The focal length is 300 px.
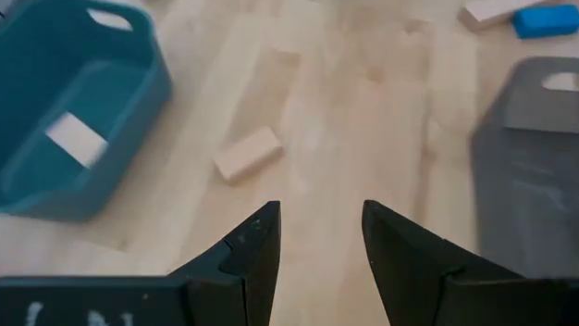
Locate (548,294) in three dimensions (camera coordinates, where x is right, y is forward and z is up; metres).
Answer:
(0.032, 0.036, -0.016)

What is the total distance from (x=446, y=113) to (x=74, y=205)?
0.343 meters

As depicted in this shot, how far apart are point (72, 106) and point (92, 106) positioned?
23 mm

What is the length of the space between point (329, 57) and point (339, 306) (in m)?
0.252

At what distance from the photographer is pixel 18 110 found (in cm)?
29.9

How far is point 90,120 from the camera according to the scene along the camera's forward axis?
321mm

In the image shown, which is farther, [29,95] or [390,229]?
[29,95]

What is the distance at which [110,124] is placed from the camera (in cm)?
31.8

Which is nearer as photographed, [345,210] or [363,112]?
[345,210]

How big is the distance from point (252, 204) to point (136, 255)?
108 mm

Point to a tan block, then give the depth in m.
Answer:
[248, 152], 0.276 m

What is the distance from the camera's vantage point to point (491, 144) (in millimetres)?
277

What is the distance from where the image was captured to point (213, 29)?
370mm

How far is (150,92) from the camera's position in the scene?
0.283 meters

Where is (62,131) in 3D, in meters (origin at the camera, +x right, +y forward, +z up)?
(-0.215, 0.283, 0.029)

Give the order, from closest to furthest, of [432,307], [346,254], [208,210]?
[432,307], [346,254], [208,210]

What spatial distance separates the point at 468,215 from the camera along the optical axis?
0.824ft

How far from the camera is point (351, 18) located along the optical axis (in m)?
0.360
